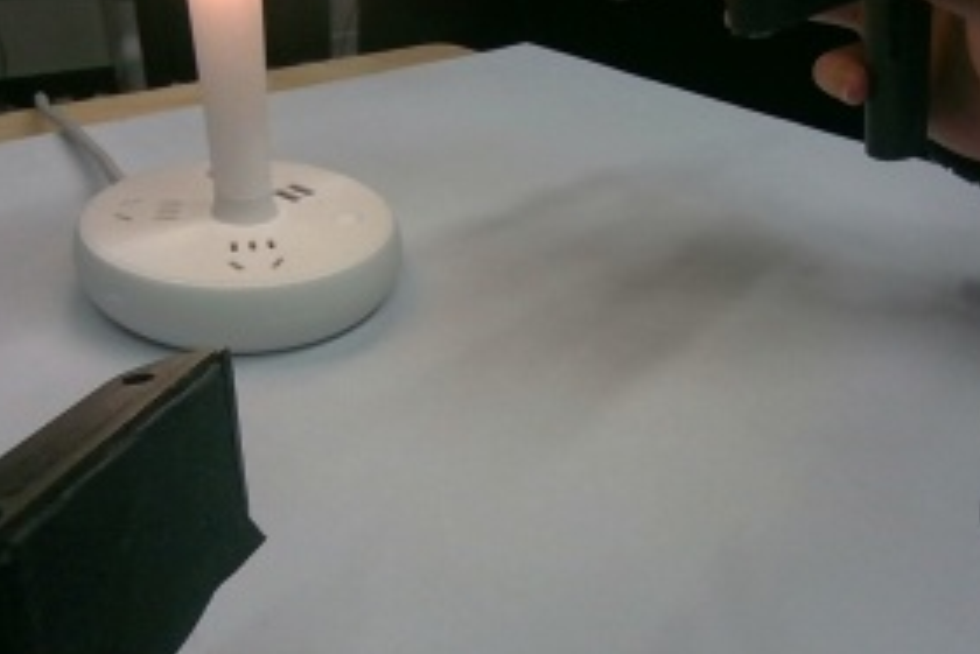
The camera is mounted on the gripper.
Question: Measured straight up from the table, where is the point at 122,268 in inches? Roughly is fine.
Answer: About 1 inch.

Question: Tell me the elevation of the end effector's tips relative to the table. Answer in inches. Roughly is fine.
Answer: About 4 inches.

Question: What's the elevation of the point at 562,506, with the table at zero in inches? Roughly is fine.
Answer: About 0 inches.

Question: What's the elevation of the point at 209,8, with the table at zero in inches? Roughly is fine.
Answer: About 4 inches.

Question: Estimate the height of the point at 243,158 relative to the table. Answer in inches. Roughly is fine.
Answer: About 2 inches.

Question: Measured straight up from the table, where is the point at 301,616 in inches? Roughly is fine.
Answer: About 0 inches.

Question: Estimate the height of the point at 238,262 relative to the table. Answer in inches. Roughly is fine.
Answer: About 1 inch.

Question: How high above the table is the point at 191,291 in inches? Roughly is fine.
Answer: About 1 inch.

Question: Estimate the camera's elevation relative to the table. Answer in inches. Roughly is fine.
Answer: About 6 inches.

